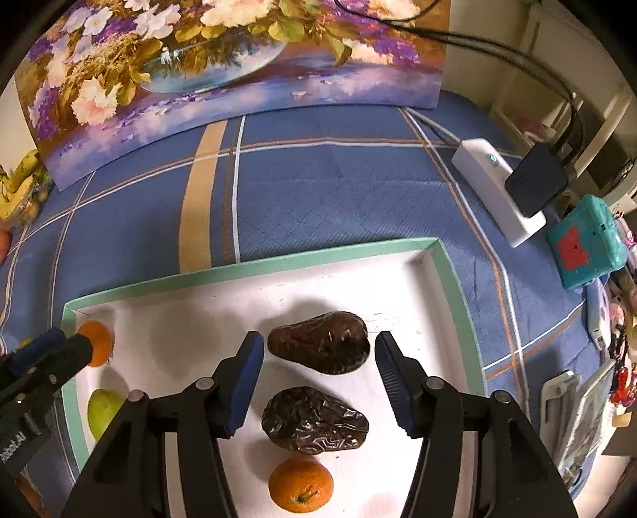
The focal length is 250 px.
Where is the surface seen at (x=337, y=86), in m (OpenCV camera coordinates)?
(0.023, -0.211, 0.217)

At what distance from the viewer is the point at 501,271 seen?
155 millimetres

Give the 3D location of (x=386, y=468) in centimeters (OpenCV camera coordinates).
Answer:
(4.3, 12.0, 11.1)

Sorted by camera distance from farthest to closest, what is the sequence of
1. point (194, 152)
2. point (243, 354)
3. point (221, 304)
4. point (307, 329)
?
point (194, 152) → point (221, 304) → point (307, 329) → point (243, 354)

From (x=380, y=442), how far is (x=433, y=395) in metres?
0.080

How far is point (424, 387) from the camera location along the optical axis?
7.1cm

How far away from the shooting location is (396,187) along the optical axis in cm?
18.8

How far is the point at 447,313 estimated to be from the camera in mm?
137

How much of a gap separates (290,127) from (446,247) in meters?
0.186

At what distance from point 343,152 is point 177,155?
17.0cm

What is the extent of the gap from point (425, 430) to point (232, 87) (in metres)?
0.313

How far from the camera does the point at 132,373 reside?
0.417ft

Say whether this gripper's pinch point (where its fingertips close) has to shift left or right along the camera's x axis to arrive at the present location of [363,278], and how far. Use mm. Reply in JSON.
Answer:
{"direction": "right", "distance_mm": 28}

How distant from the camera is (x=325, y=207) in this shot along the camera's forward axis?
0.174 m

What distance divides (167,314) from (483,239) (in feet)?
0.826

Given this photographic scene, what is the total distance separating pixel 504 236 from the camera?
0.179 meters

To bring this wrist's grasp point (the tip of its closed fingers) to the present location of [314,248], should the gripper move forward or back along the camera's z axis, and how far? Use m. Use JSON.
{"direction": "forward", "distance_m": 0.031}

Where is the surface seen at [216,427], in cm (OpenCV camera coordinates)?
(-3.0, 4.6, 5.8)

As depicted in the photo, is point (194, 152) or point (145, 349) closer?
point (145, 349)

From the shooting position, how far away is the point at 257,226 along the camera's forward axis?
16.5cm

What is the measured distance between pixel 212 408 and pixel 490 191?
0.834 feet

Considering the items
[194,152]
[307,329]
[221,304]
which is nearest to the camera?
[307,329]

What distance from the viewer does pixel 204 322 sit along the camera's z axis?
0.472ft

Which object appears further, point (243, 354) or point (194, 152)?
point (194, 152)

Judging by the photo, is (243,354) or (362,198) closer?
(243,354)

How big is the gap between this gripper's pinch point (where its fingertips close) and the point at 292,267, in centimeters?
4.4

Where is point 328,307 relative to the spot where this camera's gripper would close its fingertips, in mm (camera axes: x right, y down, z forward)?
(6, -16, 21)
